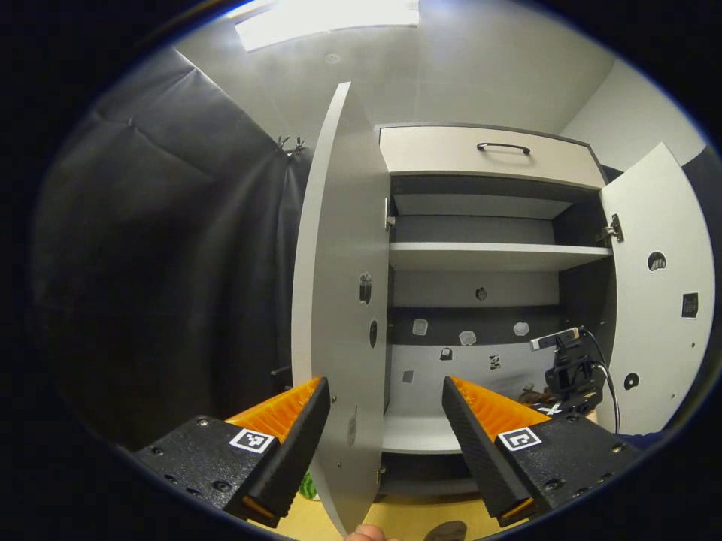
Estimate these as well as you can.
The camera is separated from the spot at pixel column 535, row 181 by 369 mm.
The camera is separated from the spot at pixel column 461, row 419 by 91 mm.
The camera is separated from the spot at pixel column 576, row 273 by 445 mm.
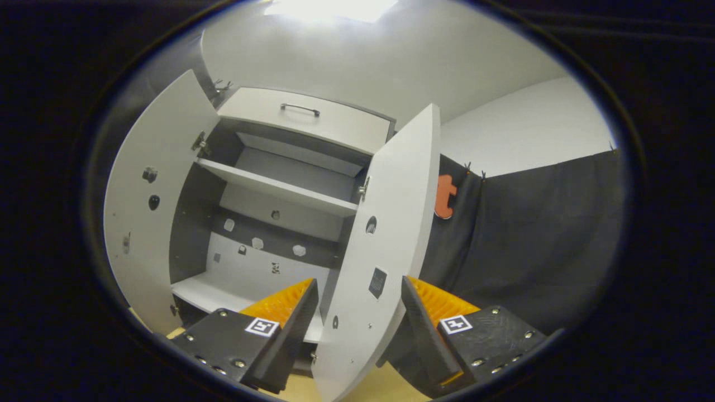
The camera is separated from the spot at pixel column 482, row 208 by 911 mm.
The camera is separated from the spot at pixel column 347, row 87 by 1533 mm.
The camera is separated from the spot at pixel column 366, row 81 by 1400 mm.
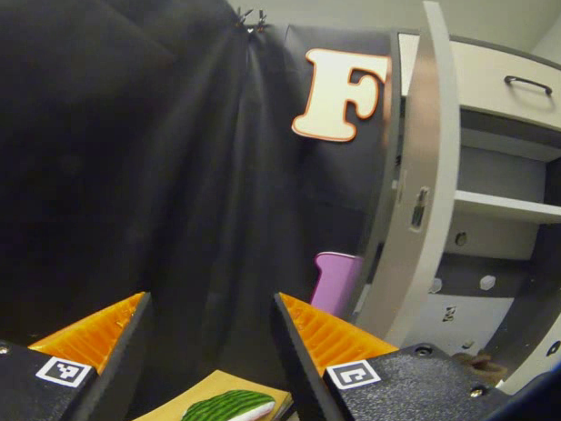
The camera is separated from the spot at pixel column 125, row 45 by 403 mm.
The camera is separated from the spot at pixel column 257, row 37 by 905 mm.
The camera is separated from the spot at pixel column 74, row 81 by 319 mm.
